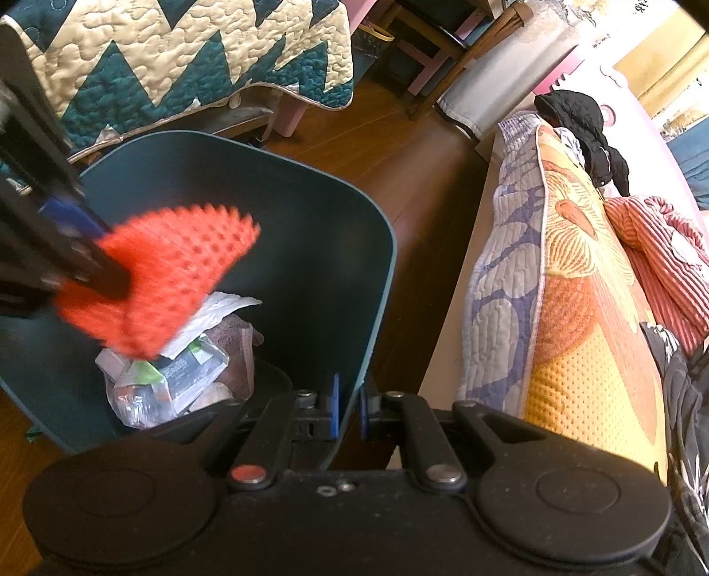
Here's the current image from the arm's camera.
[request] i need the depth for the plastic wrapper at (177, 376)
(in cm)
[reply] 24.9cm
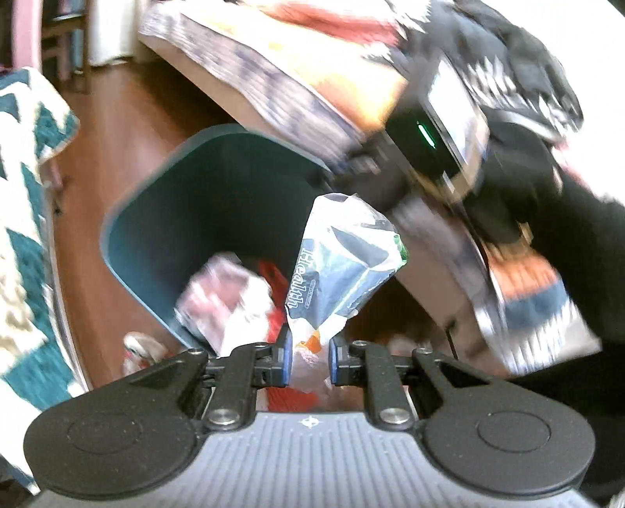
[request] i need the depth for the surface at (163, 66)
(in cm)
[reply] 118.0cm
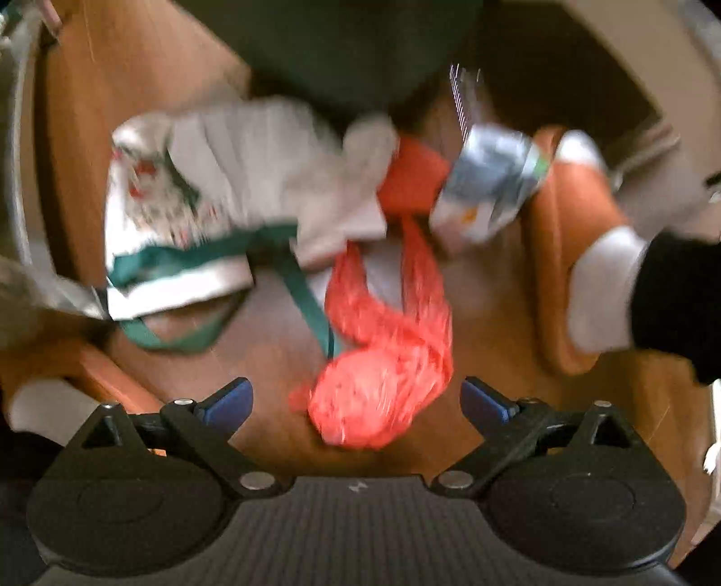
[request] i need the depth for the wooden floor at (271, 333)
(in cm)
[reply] 26.6cm
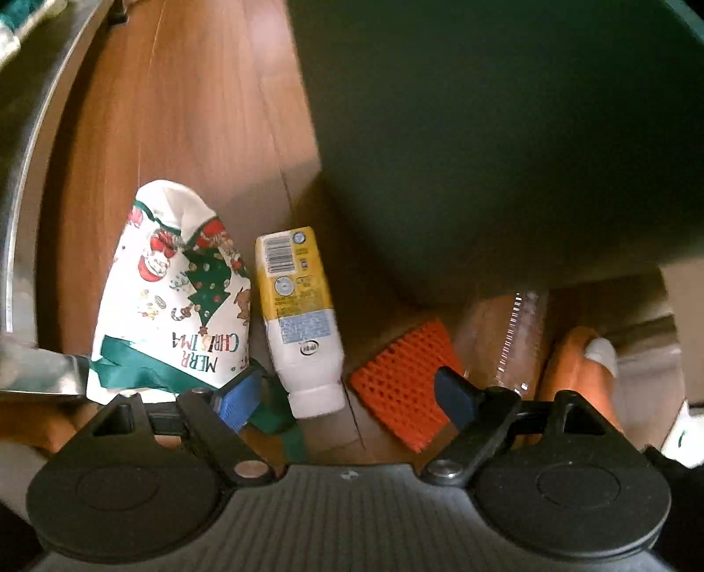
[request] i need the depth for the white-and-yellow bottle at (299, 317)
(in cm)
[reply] 21.4cm
